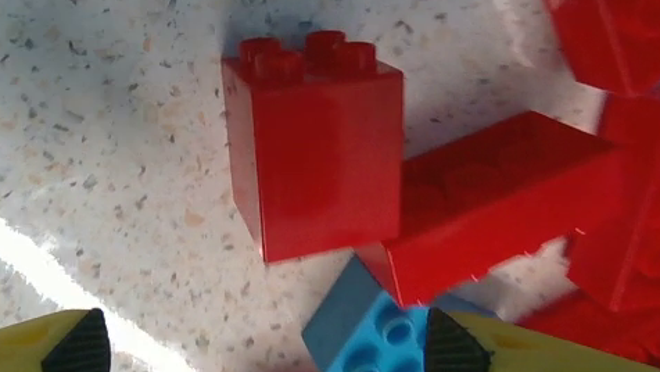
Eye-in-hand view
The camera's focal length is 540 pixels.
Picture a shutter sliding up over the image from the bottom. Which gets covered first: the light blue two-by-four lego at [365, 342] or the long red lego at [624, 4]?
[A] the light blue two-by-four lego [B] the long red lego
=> A
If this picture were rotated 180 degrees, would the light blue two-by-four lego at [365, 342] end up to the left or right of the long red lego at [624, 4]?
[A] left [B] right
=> B
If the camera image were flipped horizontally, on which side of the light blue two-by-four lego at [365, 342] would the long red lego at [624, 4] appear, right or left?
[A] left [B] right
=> A
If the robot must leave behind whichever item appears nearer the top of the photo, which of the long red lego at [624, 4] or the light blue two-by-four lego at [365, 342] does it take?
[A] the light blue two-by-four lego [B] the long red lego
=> A
